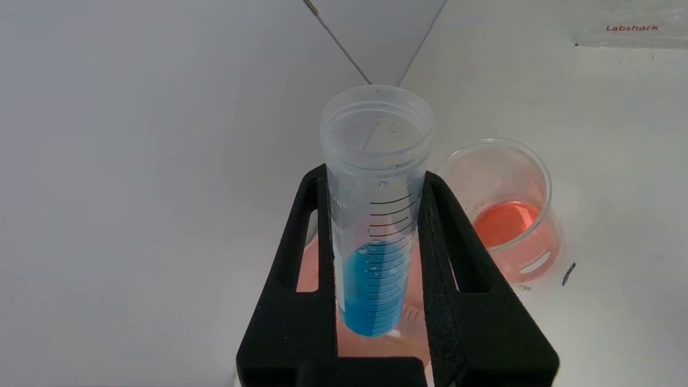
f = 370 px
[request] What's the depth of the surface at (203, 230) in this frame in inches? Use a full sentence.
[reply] The distance between the lens and the surface at (203, 230) is 13.0 in.
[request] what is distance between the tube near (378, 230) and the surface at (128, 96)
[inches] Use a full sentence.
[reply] The actual distance between the tube near (378, 230) and the surface at (128, 96) is close to 9.0 in.
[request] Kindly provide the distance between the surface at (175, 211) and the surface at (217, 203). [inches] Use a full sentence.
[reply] As the crow flies, the surface at (175, 211) to the surface at (217, 203) is 1.5 in.
